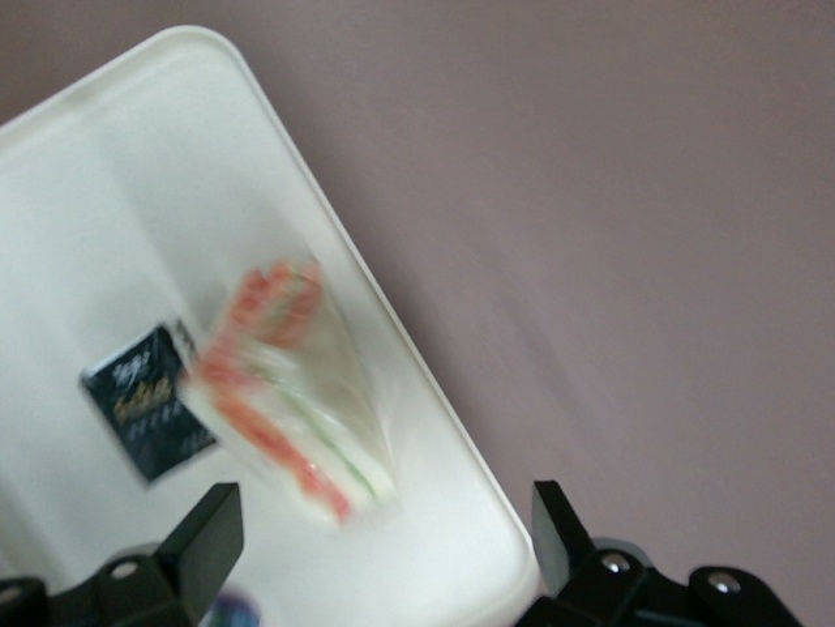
The TCP must translate sideways to align with the tray near (118,197), by 16.7 cm to the left.
Projected onto the approach axis, the distance from the fingertips to the sandwich near (294,391) comes to 5.7 cm.
From the hand's current position, the small black carton near (145,399) is to the left.
In the wrist camera image, the vertical offset of the sandwich near (294,391) from the gripper's pointing line is 1.4 cm up.
For the fingertips to be even with the tray near (118,197), the arm must advance 14.5 cm.
